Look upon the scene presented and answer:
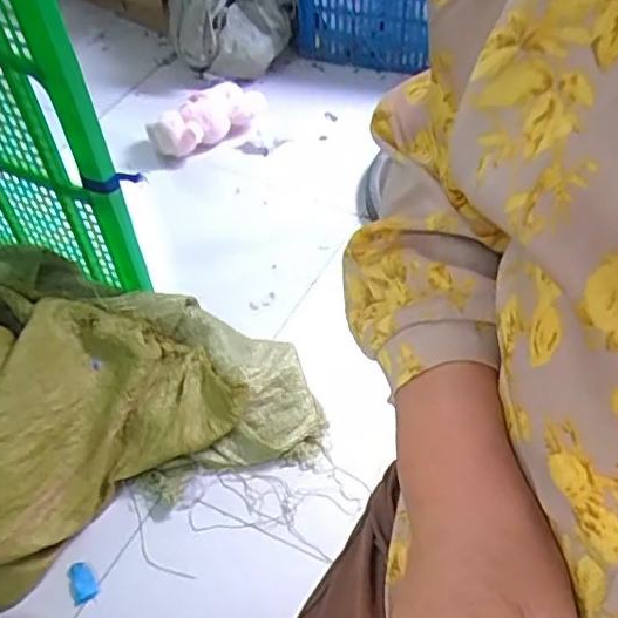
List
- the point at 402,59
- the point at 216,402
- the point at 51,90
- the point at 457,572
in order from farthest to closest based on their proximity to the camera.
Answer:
the point at 402,59 → the point at 216,402 → the point at 51,90 → the point at 457,572

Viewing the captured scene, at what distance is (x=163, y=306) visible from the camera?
102.7 cm

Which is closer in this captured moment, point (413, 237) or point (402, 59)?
point (413, 237)

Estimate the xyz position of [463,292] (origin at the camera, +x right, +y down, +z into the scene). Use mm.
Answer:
(70, -7, 308)

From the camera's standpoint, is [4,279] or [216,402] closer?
[216,402]

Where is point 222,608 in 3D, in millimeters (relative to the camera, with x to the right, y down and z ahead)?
(-106, 366, 808)

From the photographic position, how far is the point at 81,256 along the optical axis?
3.504 feet

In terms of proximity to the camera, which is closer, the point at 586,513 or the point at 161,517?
the point at 586,513

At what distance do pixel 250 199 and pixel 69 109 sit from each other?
56.6cm

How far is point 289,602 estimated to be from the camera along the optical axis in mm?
813

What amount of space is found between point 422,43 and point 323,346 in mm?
770

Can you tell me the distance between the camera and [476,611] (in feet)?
0.687

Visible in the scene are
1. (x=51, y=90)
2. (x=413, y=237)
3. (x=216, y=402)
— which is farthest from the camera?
(x=216, y=402)

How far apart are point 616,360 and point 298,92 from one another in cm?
144.6

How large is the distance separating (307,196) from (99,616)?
88.0 cm

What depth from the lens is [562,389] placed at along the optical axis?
8.24 inches

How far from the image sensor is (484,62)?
0.221 metres

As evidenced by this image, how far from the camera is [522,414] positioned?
0.236 meters

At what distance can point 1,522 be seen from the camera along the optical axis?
2.670 feet

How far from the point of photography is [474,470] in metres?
0.256

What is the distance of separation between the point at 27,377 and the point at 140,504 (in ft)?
0.718

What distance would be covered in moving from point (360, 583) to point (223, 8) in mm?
1382

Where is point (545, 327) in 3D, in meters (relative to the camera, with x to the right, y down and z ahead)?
(0.078, 0.006, 0.221)
